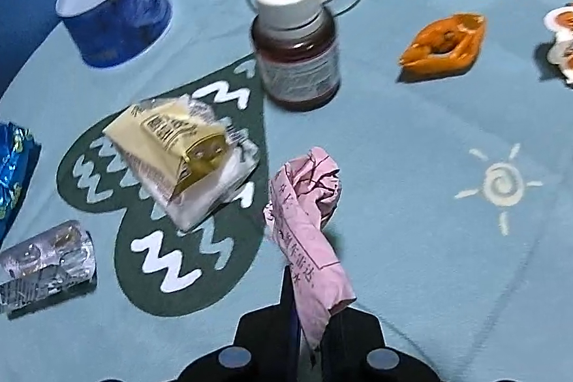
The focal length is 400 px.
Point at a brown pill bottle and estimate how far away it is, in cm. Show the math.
Position in the image: (295, 47)
Opposite edges: (253, 47), (337, 31)
Size in pixels = √((337 - 253)² + (47 - 31)²) = 86 px
Physical size ≈ 4.1 cm
Distance from the camera = focal length · physical size / size in pixels = 400 · 4.1 / 86 = 19.1 cm
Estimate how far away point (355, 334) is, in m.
0.085
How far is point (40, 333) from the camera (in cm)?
18.1
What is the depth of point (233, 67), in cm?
23.9
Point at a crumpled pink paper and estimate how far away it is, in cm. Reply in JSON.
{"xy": [312, 217], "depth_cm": 11.1}
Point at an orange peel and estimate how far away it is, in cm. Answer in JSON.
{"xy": [442, 47], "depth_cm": 22.1}
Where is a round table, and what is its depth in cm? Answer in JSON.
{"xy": [540, 289], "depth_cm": 16.3}
